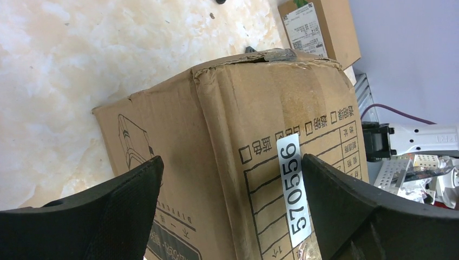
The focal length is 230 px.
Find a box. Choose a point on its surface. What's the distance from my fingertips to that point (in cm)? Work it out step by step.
Where the fingertips would meet: at (233, 160), depth ≈ 14.9 cm
Box: at (319, 27), depth ≈ 46.6 cm
Ahead = object depth - fingertip depth = 46.6 - 14.9 = 31.7 cm
Right of the fingertips ≈ 17.3 cm
Down from the fingertips ≈ -22.5 cm
Total distance = √(ahead² + right² + down²) = √(31.7² + 17.3² + (-22.5)²) = 42.5 cm
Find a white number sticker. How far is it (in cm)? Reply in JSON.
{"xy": [289, 154], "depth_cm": 14.1}
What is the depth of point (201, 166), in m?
0.130
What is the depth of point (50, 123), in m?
0.260
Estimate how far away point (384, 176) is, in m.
0.787
